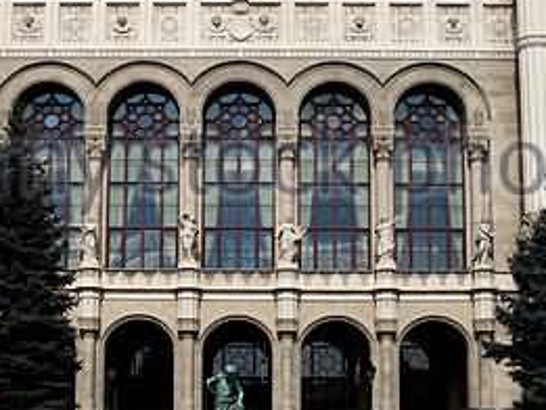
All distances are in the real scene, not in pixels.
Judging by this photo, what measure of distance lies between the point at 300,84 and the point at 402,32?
5151mm

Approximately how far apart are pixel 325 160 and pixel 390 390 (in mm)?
10366

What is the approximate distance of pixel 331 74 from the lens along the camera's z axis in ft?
161

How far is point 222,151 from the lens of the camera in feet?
162

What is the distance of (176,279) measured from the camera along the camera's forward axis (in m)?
46.5

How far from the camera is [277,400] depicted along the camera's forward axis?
45822 millimetres

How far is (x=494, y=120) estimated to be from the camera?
4893cm

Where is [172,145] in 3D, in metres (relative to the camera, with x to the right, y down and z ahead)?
(-4.40, -2.61, 49.12)

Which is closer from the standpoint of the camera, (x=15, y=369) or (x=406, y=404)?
(x=15, y=369)

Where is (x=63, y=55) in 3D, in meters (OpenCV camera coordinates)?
(-9.19, -6.57, 49.10)

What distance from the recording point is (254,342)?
52464mm

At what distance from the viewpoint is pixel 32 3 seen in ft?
163

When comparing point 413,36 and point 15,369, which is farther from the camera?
point 413,36

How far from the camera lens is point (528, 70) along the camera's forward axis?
48.0 metres

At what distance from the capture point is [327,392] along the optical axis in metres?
52.7

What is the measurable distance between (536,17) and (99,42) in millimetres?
18934

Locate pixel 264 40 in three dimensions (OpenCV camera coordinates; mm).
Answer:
(-369, -7194, 49160)

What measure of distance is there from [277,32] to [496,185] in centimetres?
1156

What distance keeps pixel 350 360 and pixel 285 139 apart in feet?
36.5

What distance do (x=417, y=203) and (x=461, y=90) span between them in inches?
208

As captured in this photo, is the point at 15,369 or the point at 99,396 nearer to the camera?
the point at 15,369
